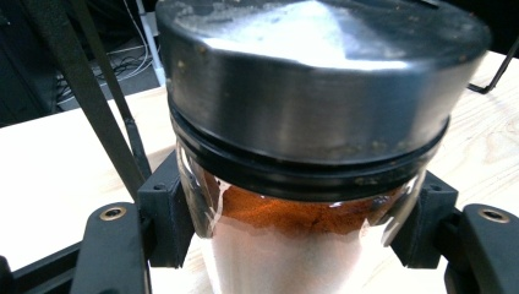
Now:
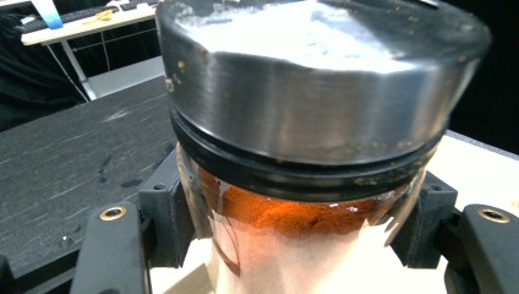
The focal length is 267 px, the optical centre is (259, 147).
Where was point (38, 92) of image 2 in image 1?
[101, 22]
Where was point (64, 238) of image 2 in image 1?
out of view
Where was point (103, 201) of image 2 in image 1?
out of view
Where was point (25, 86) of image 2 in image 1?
[90, 14]
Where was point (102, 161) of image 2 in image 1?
out of view
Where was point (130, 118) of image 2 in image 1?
out of view
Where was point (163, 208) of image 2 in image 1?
moved
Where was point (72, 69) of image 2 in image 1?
[133, 3]
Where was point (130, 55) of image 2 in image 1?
out of view
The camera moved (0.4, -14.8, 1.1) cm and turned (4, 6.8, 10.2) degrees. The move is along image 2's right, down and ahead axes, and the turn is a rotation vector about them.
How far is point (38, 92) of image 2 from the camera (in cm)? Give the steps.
In image 1: (101, 22)
Lens distortion: small
Corrected for the turn = (101, 22) rotated by (-4, -6.8, -10.2) degrees = (40, 68)
Shift in y = 68 − 92 = -24 px
Pixels from centre = 68 − 147 = -79 px
Depth = (focal length × move down − pixels from centre × move ahead) ÷ shift = (267 × (-14.8) − (-79) × 1.1) ÷ (-24) = (-3951.6 − (-86.9)) ÷ (-24) = -3864.7 ÷ (-24) = 161.0 cm
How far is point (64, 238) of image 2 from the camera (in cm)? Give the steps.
In image 1: out of view, so can't triangulate
Estimated depth ≈ 12.1 cm
